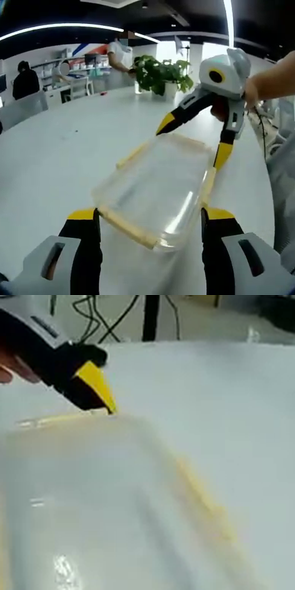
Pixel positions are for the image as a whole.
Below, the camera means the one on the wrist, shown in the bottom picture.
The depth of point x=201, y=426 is 14.1 in.
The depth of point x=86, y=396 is 8.7 in.
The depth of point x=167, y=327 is 130.9 in.
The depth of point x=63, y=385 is 8.7 in.
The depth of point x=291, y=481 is 11.6 in.
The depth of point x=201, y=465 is 11.8 in.
